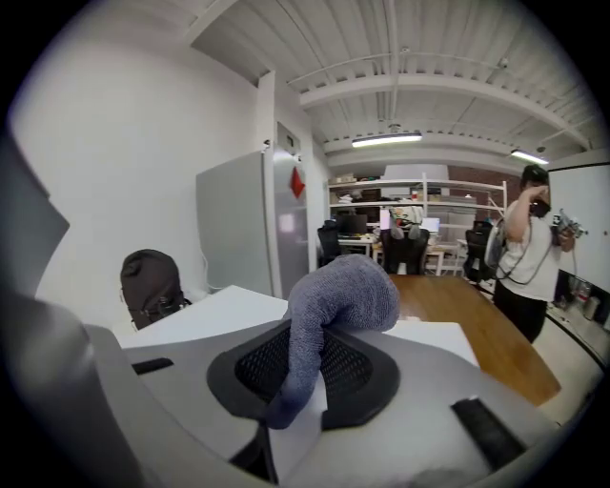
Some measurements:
Input: How long would a straight line from the point at (416, 326) to the point located at (334, 299) be? Measure in inches. Reply in plain English.
Output: It's about 7.3 inches.
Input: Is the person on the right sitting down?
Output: No, the person is standing.
Input: Is the point at (229, 214) nearer the camera than the point at (418, 149), or is it the reverse? Reply in plain English.
Output: The point at (229, 214), I think.
Input: What's the depth of the point located at (334, 299) in this frame? Measure in inches. Reply in plain English.
Output: Its depth is about 3.7 inches.
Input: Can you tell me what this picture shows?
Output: A fisheye view of a workshop-like office, with a bluish-grey knitted item in front on a grey and black surface, a wooden table, shelves behind it, and a person in a white top standing on the right.
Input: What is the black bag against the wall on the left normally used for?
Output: It's normally used for carrying belongings on your back.
